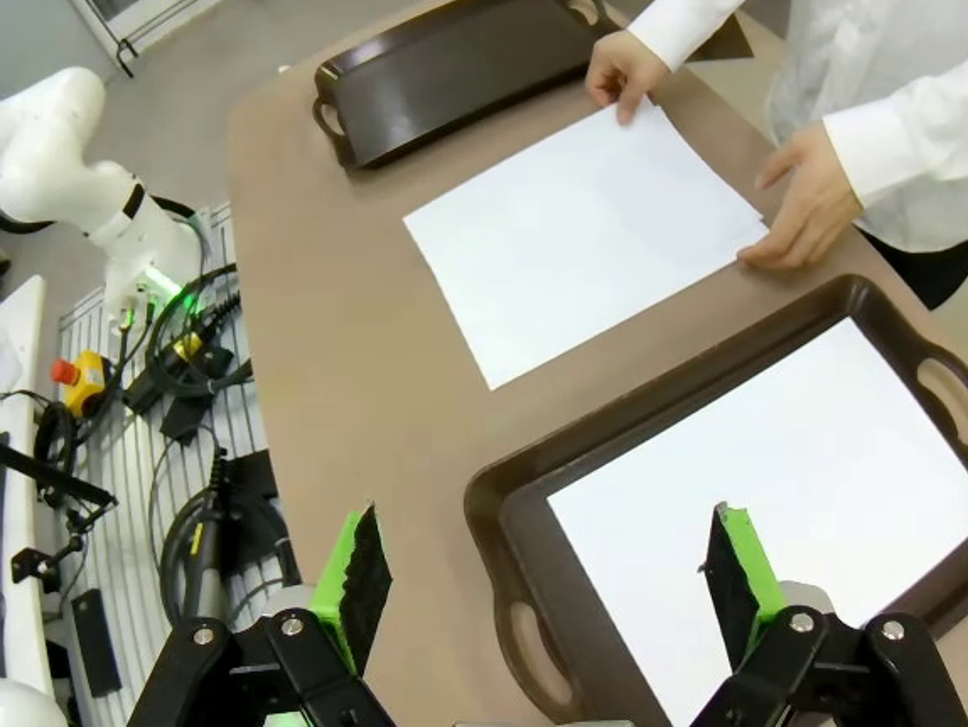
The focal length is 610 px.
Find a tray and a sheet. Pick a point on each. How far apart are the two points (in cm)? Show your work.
Tray: at (530, 559), depth: about 44.2 cm
Sheet: at (594, 225), depth: about 59.0 cm
Offset in the image plane: about 28.5 cm
Depth offset = 59.0 - 44.2 = 14.8 cm
Distance = sqrt(offset in the image plane^2 + depth offset^2) = sqrt(28.5^2 + 14.8^2) = 32.1 cm
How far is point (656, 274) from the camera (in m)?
0.55
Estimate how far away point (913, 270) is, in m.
0.69
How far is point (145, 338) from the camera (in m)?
0.83
